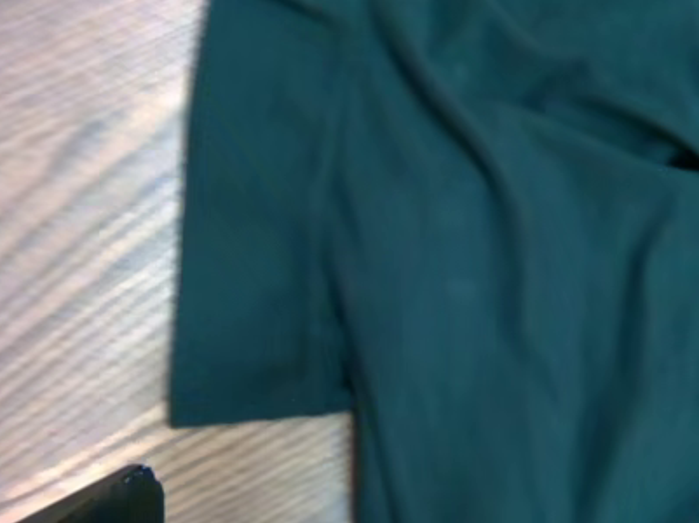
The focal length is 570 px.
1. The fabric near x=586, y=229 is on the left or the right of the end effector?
right
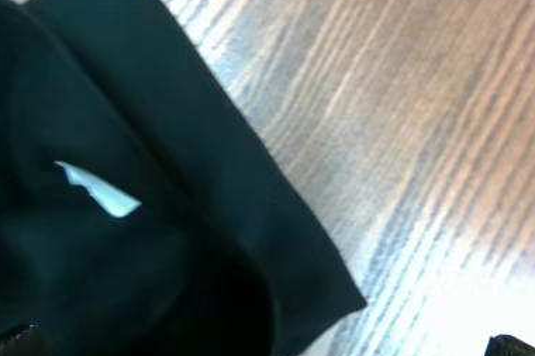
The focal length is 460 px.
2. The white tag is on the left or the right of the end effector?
left
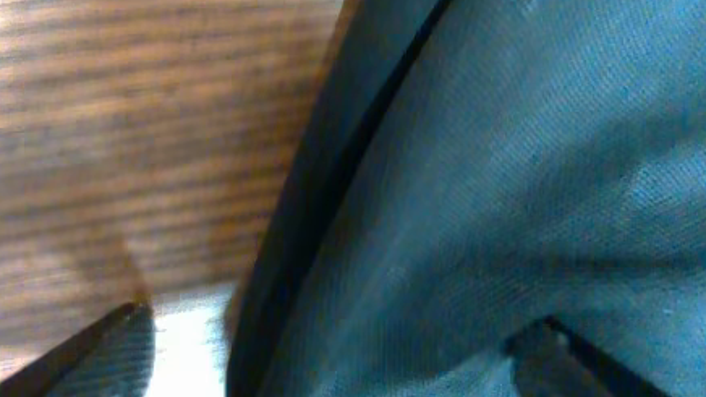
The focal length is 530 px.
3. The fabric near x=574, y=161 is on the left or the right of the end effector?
right
